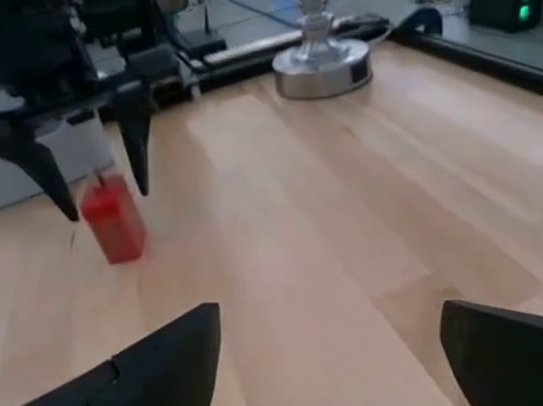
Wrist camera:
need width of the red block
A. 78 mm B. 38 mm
B
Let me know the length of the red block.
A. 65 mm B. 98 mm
A
